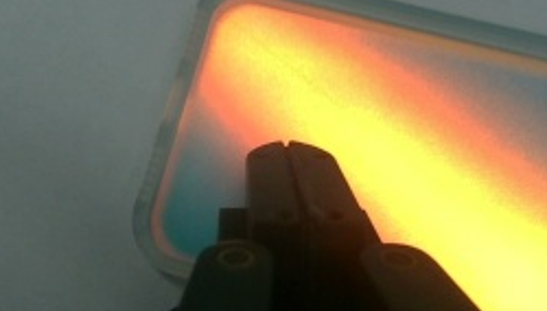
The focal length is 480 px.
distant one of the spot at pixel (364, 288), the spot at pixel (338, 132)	the spot at pixel (338, 132)
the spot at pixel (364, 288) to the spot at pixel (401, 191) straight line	0.05 metres
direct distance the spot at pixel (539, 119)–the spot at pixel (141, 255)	0.10 metres
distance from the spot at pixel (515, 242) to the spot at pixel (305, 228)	0.06 metres
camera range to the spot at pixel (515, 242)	0.11 metres
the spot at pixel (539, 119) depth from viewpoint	0.12 metres
